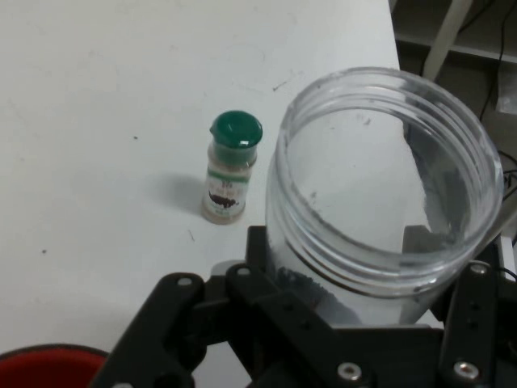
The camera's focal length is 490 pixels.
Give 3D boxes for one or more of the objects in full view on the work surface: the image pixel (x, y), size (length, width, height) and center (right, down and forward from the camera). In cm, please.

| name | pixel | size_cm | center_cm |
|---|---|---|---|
| green-capped spice bottle | [232, 153] | [3.6, 3.5, 10.3] | [-2.2, -1.5, 38.9] |

